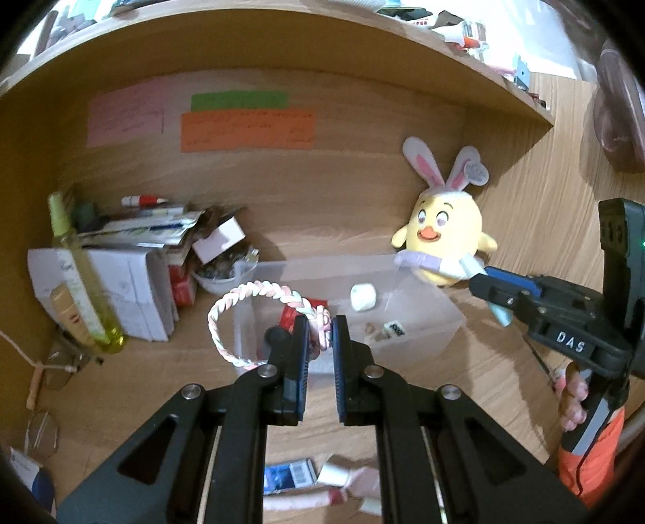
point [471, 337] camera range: 333 millimeters
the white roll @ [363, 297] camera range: 353 millimeters
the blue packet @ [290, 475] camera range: 160 millimeters
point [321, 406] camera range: 236 millimeters
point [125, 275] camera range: 217 millimeters
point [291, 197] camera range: 407 millimeters
